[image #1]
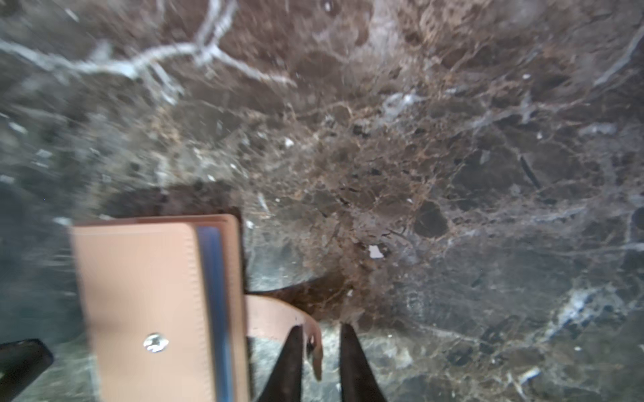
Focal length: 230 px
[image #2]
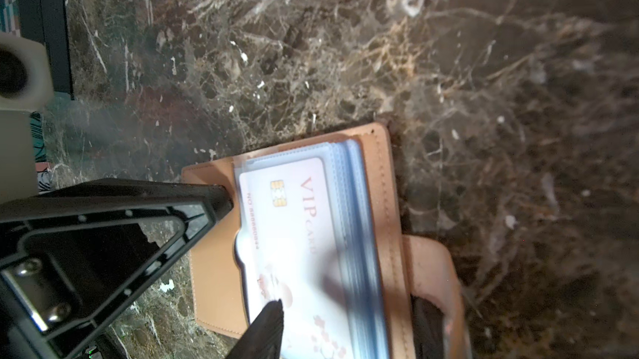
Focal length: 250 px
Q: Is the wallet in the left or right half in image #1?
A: left
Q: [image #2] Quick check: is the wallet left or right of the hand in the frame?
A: right
